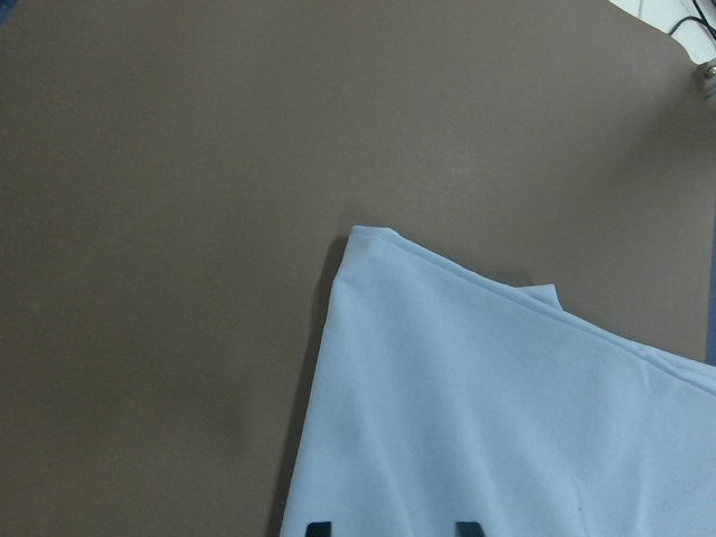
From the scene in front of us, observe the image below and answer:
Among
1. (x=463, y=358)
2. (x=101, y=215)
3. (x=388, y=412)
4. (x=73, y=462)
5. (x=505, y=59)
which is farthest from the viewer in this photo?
(x=505, y=59)

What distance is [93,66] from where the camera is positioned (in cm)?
20.7

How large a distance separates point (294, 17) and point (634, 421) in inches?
10.58

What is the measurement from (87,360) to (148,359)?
0.065ft

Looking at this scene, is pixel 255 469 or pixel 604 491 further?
pixel 604 491

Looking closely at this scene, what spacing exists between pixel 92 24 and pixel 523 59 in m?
0.228

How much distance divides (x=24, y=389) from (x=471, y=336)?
0.181 meters

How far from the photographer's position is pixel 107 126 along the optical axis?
20.4 cm

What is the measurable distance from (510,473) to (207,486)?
0.439ft

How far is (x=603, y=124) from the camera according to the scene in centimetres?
32.2

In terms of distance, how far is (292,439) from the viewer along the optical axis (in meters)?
0.204

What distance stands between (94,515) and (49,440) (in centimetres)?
2.9

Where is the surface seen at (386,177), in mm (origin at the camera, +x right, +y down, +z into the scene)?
(13, -45, 250)

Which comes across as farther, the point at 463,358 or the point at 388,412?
the point at 463,358

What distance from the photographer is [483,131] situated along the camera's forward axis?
0.281m

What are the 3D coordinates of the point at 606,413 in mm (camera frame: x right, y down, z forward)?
(128, 73, 268)

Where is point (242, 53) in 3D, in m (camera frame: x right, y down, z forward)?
(-0.052, -0.099, 0.235)

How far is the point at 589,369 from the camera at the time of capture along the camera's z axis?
0.270 meters

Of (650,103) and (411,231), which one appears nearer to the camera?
(411,231)

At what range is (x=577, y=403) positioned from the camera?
0.859 feet

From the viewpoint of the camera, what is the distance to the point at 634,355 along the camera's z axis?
285 millimetres

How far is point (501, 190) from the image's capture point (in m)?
0.276

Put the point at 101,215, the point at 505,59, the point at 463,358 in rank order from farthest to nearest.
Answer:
1. the point at 505,59
2. the point at 463,358
3. the point at 101,215
